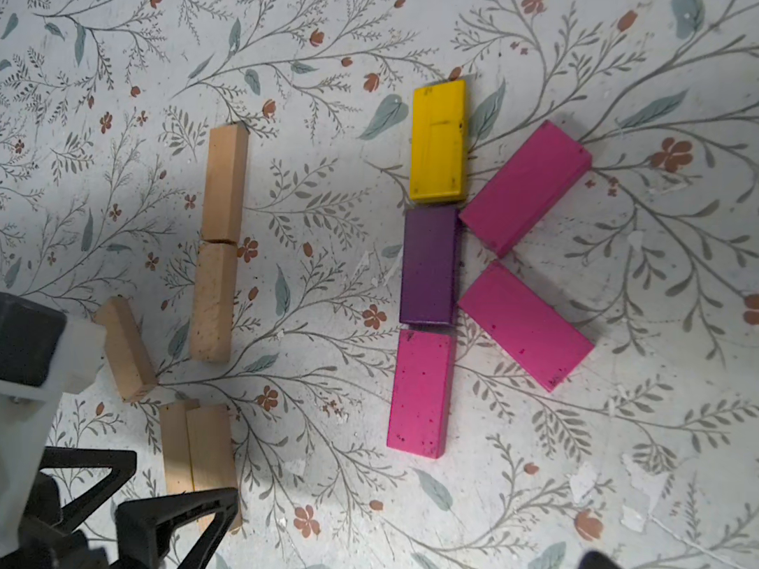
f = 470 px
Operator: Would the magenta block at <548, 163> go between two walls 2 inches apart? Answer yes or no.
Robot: Yes.
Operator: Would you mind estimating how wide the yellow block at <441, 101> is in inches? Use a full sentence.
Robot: Edge to edge, the yellow block at <441, 101> spans 1.1 inches.
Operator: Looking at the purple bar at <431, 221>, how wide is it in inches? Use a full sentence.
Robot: In reality, the purple bar at <431, 221> is 1.2 inches wide.
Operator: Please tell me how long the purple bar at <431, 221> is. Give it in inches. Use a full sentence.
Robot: The longest side of the purple bar at <431, 221> is approximately 2.4 inches.
